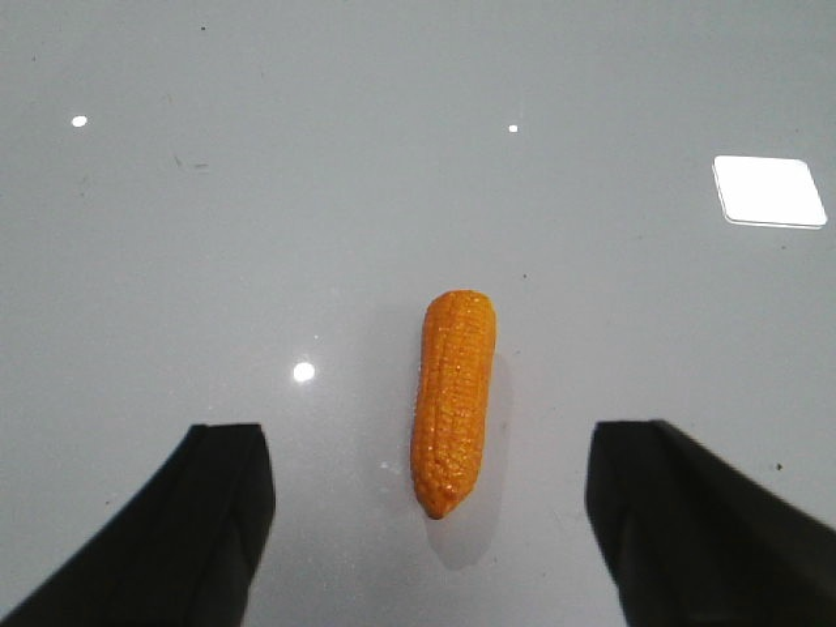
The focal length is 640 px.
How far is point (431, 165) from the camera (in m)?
0.522
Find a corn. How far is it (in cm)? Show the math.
Location: (460, 323)
Edges: (440, 517), (463, 290)
Size in pixels = √((463 - 440)² + (517 - 290)²) = 228 px
Physical size ≈ 13.1 cm
Distance = focal length · physical size / size in pixels = 640 · 13.1 / 228 = 36.8 cm
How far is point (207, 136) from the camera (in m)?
0.550
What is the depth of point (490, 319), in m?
0.376
